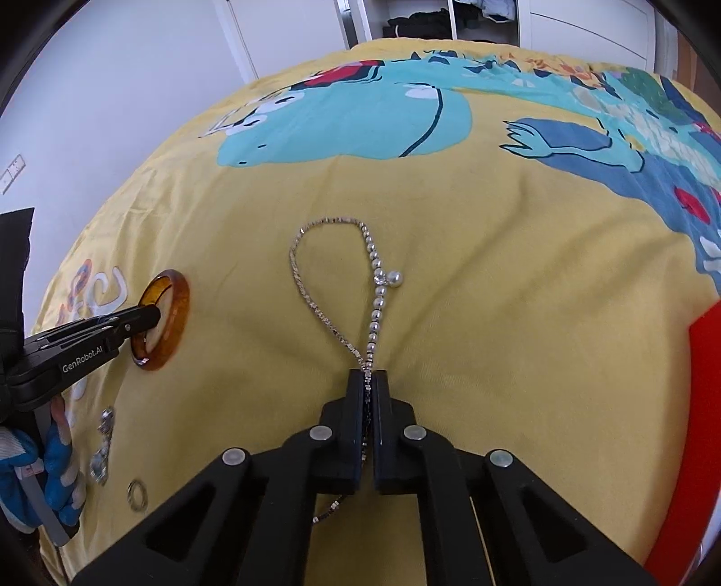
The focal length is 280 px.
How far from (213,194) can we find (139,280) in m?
0.108

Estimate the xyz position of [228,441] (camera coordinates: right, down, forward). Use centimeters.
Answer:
(-6.4, 6.2, 10.6)

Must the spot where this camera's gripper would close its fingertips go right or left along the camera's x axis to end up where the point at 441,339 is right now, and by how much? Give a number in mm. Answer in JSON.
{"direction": "right", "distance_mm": 30}

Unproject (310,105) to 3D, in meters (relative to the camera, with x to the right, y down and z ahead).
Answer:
(-0.078, -0.279, 0.304)

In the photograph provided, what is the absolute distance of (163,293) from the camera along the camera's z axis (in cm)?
16.7

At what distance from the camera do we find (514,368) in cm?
10.0

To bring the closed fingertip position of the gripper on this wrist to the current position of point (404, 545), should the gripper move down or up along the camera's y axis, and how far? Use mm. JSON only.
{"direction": "down", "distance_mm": 52}

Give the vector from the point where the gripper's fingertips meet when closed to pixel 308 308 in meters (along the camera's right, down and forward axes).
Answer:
(-0.030, -0.036, 0.005)

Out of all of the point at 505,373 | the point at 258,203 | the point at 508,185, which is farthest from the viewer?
the point at 258,203

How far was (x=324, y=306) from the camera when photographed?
0.133 meters

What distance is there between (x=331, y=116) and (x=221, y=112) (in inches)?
17.46

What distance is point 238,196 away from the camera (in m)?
0.203

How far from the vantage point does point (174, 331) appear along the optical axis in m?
0.143

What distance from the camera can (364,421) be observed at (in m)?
0.093

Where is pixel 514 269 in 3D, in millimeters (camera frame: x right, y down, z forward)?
(72, -18, 121)

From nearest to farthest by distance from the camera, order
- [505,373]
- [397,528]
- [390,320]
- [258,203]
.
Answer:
[397,528] < [505,373] < [390,320] < [258,203]

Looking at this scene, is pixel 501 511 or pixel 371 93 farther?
pixel 371 93

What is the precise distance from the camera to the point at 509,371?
100mm

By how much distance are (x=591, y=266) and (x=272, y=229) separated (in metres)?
0.191

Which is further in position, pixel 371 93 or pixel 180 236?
pixel 371 93

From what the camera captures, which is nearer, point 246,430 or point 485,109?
point 246,430

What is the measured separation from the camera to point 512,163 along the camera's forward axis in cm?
16.2

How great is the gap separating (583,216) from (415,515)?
18.2 cm

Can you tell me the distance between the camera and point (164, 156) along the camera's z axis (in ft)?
1.278

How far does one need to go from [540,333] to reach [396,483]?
86 mm

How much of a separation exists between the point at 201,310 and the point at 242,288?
0.032 metres

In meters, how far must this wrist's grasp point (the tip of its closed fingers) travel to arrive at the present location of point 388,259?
0.062
